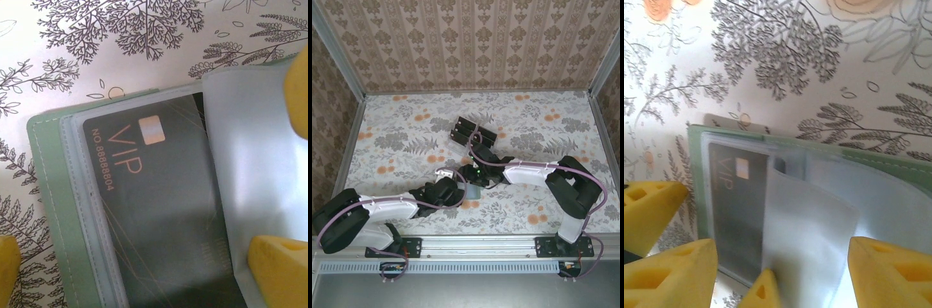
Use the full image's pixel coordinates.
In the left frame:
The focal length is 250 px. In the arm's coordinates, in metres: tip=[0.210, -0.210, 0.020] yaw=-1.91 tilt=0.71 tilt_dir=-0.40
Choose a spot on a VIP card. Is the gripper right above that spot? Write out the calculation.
VIP card: pixel (155, 212)
Where the gripper would land: (143, 245)
Offset right in the picture ≈ 0.004 m
Offset up in the picture ≈ 0.012 m
Picture right, in the arm's axes = (cos(yaw), sin(yaw)) = (cos(-1.91), sin(-1.91)) = (-0.333, -0.943)
Picture up, in the arm's axes = (-sin(yaw), cos(yaw)) = (0.943, -0.333)
Move = offset right · picture right + offset up · picture up = 0.004 · (-0.333, -0.943) + 0.012 · (0.943, -0.333) = (0.010, -0.008) m
Target = tip + move = (0.210, -0.210) + (0.010, -0.008) = (0.220, -0.218) m
Length of the move = √(0.010² + (-0.008)²) = 0.013 m
Lined up (within 0.02 m)? 0.013 < 0.02, so yes
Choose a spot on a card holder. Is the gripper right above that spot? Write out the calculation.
Card holder: pixel (49, 212)
Where the gripper would land: (143, 245)
Offset right in the picture ≈ -0.035 m
Offset up in the picture ≈ 0.012 m
Picture right, in the arm's axes = (cos(yaw), sin(yaw)) = (cos(-1.91), sin(-1.91)) = (-0.333, -0.943)
Picture up, in the arm's axes = (-sin(yaw), cos(yaw)) = (0.943, -0.333)
Move = offset right · picture right + offset up · picture up = -0.035 · (-0.333, -0.943) + 0.012 · (0.943, -0.333) = (0.023, 0.029) m
Target = tip + move = (0.210, -0.210) + (0.023, 0.029) = (0.233, -0.181) m
Length of the move = √(0.023² + 0.029²) = 0.037 m
Lined up (within 0.02 m)? 0.037 ≥ 0.02, so no
